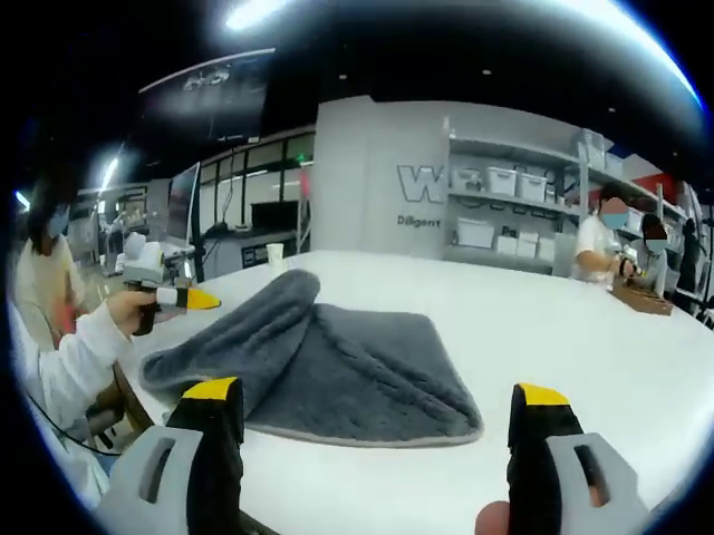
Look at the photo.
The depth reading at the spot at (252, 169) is three hundred seventy-nine centimetres.
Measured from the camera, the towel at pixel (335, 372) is thirty centimetres away.
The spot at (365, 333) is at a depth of forty-one centimetres.
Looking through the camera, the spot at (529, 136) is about two hundred five centimetres away.
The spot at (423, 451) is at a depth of eighteen centimetres.
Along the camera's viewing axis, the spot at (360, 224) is two hundred eighty-nine centimetres out.
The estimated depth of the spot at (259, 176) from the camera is three hundred seventy-eight centimetres.
